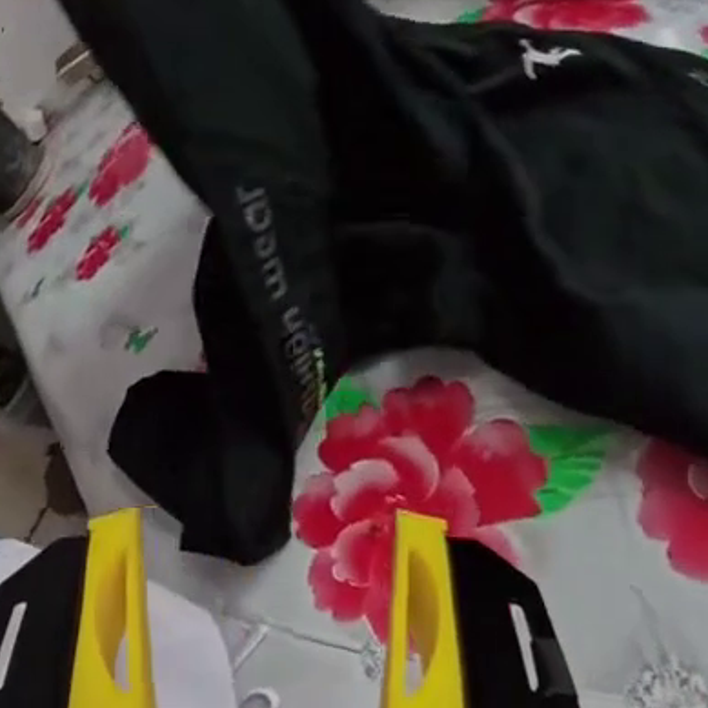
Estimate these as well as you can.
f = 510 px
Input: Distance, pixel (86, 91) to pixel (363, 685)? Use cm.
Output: That's roughly 121.9 centimeters.
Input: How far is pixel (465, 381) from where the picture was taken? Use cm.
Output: Maybe 24.9 centimeters.
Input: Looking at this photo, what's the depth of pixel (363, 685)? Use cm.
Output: Approximately 18.5 centimeters.
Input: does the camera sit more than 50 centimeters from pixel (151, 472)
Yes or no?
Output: No.
